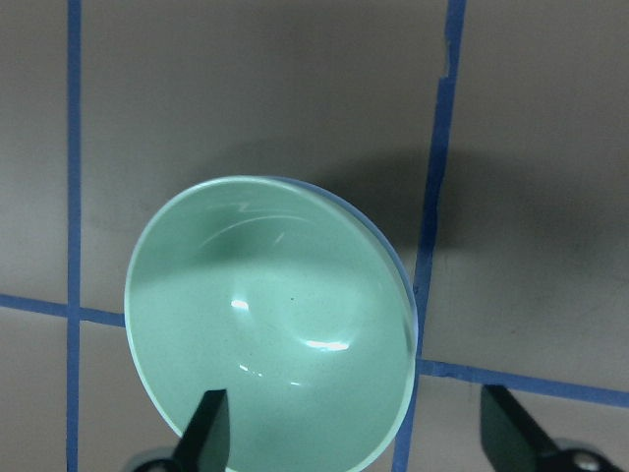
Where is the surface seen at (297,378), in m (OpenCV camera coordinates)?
(-0.012, 0.085, 0.278)

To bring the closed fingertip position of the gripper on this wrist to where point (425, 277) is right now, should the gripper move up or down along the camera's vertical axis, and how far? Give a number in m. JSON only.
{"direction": "up", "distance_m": 0.033}

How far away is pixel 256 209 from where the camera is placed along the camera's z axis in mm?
262

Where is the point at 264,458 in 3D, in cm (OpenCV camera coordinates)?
(-2.8, 11.6, 24.0)

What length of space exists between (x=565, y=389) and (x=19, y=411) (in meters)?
0.385

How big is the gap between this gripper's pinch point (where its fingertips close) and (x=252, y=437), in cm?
11.5

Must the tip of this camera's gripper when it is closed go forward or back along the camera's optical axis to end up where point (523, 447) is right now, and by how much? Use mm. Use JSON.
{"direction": "back", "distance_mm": 43}

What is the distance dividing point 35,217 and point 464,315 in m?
0.296

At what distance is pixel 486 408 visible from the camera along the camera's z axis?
143mm

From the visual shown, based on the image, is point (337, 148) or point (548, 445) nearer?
point (548, 445)

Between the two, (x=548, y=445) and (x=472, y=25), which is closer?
(x=548, y=445)

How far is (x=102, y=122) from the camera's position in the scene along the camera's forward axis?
30.1 cm

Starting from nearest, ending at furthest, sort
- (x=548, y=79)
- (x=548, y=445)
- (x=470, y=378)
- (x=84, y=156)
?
(x=548, y=445)
(x=548, y=79)
(x=470, y=378)
(x=84, y=156)

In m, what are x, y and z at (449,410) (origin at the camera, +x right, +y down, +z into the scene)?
(0.084, 0.110, 0.290)

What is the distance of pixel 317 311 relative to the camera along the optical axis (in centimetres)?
28.7

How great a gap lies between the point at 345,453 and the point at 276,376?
69 mm

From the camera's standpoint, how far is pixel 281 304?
0.951 ft

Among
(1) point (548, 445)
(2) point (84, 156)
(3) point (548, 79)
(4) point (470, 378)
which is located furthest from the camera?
(2) point (84, 156)

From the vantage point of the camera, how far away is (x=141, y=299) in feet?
0.797

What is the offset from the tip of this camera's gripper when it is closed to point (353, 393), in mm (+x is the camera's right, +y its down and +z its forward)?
(8, 30, 95)

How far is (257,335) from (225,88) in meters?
0.157

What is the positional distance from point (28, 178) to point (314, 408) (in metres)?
0.248

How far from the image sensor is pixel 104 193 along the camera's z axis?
12.11 inches

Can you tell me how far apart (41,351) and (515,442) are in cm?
33.2

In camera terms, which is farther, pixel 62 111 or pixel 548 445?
pixel 62 111

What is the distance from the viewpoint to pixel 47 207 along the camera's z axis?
316 millimetres

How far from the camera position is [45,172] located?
312mm
